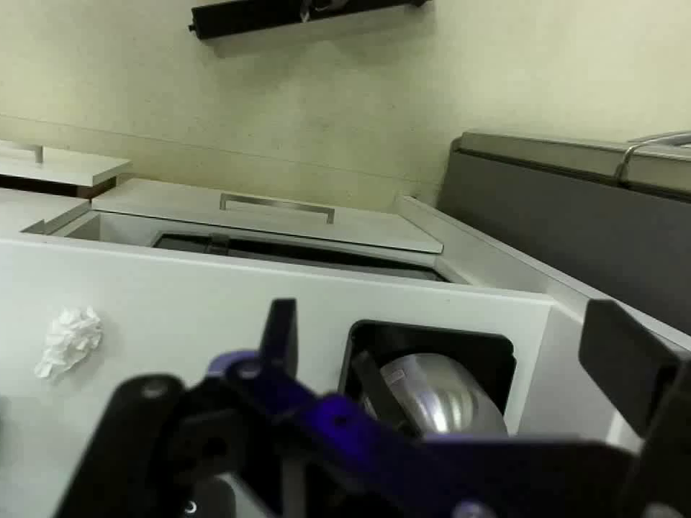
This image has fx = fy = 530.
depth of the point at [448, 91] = 140 centimeters
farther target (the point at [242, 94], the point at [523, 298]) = the point at [242, 94]
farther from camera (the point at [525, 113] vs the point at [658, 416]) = the point at [525, 113]
